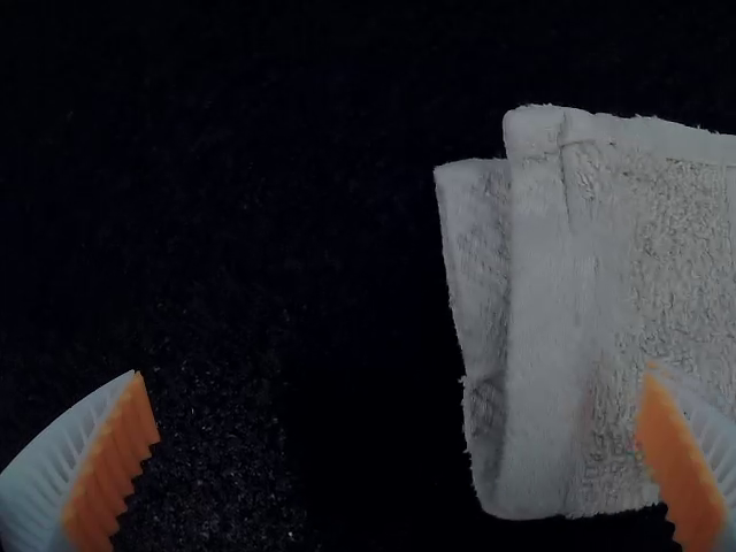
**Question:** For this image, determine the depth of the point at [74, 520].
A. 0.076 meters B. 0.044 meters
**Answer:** A

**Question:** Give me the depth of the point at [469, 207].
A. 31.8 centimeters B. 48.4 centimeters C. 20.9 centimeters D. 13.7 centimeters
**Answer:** D

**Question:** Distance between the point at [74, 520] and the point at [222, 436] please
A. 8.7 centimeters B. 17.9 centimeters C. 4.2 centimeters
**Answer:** A

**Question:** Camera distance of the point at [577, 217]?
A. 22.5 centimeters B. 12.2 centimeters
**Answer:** B

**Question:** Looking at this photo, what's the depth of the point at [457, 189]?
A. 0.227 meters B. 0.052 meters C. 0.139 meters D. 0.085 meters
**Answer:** C

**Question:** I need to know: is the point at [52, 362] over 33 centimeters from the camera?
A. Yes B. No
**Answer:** B

